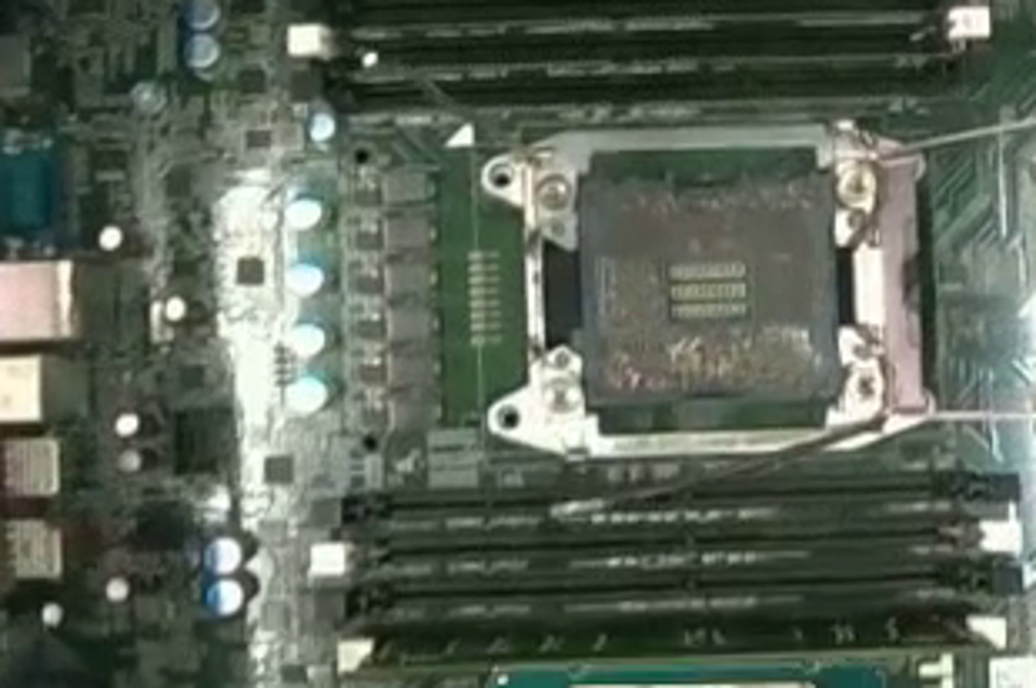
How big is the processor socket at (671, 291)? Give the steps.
True span ~ 8.7 cm
Endpoints: (529, 296), (906, 285)
Apparent span = sqrt((906 - 529)**2 + (296 - 285)**2) = 377 px
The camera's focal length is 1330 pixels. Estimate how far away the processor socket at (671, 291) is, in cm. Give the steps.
Depth = focal length * true span / apparent span = 1330 * 8.7 / 377 = 30.7 cm
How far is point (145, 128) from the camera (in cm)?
31.0
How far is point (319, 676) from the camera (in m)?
0.304
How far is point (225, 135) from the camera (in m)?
0.310
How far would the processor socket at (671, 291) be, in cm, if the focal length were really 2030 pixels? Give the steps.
Depth = focal length * true span / apparent span = 2030 * 8.7 / 377 = 46.8 cm
